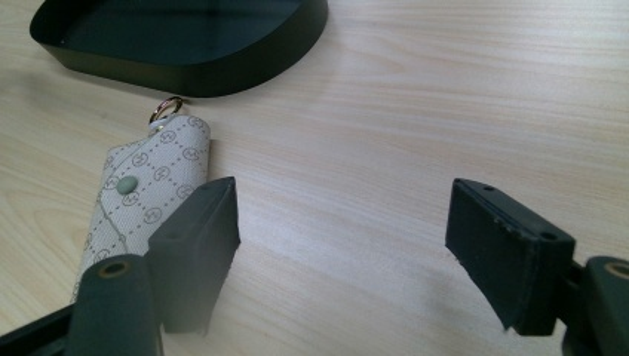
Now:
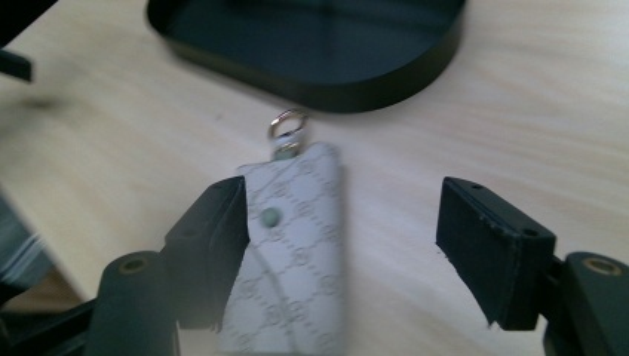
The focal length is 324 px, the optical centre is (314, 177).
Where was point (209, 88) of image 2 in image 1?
[97, 91]
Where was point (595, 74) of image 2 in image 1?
[430, 37]
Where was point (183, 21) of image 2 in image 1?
[78, 36]
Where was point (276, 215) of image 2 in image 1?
[131, 183]
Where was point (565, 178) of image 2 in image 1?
[407, 121]
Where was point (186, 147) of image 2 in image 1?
[67, 147]
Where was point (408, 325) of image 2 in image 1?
[268, 273]
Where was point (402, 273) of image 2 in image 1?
[265, 226]
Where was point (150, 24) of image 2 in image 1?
[35, 36]
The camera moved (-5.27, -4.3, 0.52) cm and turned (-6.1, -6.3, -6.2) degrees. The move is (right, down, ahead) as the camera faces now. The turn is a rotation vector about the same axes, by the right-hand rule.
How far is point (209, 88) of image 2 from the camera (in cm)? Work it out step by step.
Same point in image 1: (97, 91)
Lens distortion: small
Corrected for the turn = (97, 91) rotated by (6.1, 6.3, 6.2) degrees = (150, 39)
Disparity in x = 150 - 209 = -59 px
Pixels from centre = 150 - 314 = -164 px
Depth = (focal length * move right - pixels from centre * move ahead) / disparity = (324 * (-5.27) - (-164) * 0.52) / (-59) = (-1707.48 - (-85.28)) / (-59) = -1622.2 / (-59) = 27.5 cm
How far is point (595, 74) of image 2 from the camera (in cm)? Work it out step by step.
Same point in image 1: (430, 37)
Lens distortion: small
Corrected for the turn = (430, 37) rotated by (6.1, 6.3, 6.2) degrees = (498, 2)
Disparity in x = 498 - 595 = -97 px
Pixels from centre = 498 - 314 = 184 px
Depth = (focal length * move right - pixels from centre * move ahead) / disparity = (324 * (-5.27) - 184 * 0.52) / (-97) = (-1707.48 - 95.68) / (-97) = -1803.16 / (-97) = 18.6 cm
